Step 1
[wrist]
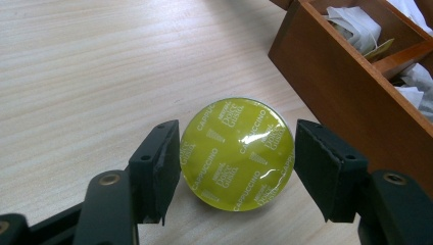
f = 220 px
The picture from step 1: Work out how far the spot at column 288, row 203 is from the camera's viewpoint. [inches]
5.1 inches.

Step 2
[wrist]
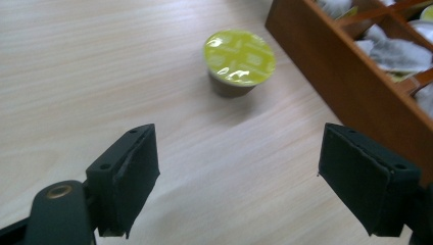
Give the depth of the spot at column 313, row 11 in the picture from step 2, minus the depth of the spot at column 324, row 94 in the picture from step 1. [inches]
1.0 inches.

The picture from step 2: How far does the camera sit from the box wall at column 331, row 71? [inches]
6.9 inches.

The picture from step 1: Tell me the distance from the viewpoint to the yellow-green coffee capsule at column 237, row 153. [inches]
3.6 inches.

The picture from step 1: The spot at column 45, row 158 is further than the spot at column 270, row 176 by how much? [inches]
1.1 inches.

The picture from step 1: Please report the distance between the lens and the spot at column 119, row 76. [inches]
6.0 inches.

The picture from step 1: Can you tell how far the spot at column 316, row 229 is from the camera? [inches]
4.9 inches.

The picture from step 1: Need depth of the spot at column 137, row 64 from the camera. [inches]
6.3 inches.

